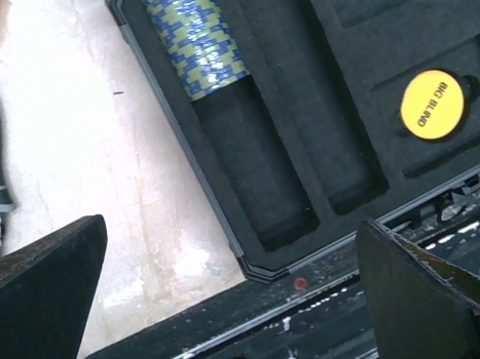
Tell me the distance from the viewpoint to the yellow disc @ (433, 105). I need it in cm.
approximately 30.9 cm
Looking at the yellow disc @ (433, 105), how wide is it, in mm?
approximately 49 mm
